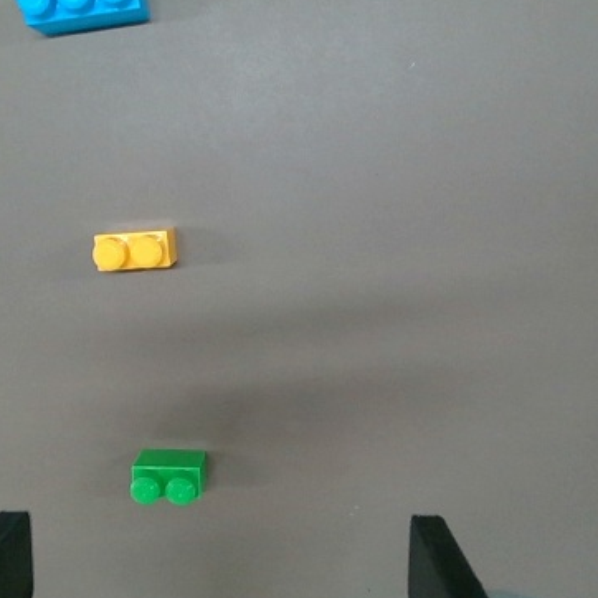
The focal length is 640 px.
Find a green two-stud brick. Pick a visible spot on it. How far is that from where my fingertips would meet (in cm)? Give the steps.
Where the fingertips would meet: pixel (224, 528), depth ≈ 16.4 cm
Green two-stud brick: pixel (169, 478), depth ≈ 57.6 cm
Forward = object depth − fingertip depth = 57.6 − 16.4 = 41.2 cm
Right of the fingertips ≈ -7.5 cm
Down from the fingertips ≈ 11.0 cm
Total distance = √(forward² + right² + down²) = √(41.2² + (-7.5)² + 11.0²) = 43.3 cm
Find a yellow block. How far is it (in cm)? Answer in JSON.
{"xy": [134, 251], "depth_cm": 53.5}
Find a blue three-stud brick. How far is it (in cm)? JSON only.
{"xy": [81, 0], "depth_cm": 50.0}
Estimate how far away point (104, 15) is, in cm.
51.6
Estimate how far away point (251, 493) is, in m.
0.618
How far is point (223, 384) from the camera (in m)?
0.599
